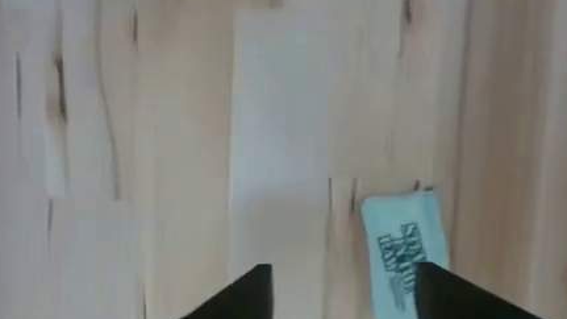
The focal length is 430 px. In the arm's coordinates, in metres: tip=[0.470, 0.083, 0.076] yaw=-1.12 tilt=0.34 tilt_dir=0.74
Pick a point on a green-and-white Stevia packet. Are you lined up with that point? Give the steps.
Green-and-white Stevia packet: pixel (404, 273)
Where the gripper would land: (351, 249)
Error right in the image ≈ 0.023 m
Error up in the image ≈ -0.011 m
Image right, in the arm's axes = (cos(yaw), sin(yaw)) = (cos(-1.12), sin(-1.12)) = (0.436, -0.900)
Image up, in the arm's axes = (-sin(yaw), cos(yaw)) = (0.900, 0.436)
Move = error right * image right + error up * image up = 0.023 * (0.436, -0.900) + (-0.011) * (0.900, 0.436) = (0.000, -0.025) m
Target = tip + move = (0.470, 0.083) + (0.000, -0.025) = (0.470, 0.058) m
Length of the move = sqrt(0.000^2 + (-0.025)^2) = 0.025 m
Lined up (within 0.02 m)? 0.025 >= 0.02, so no
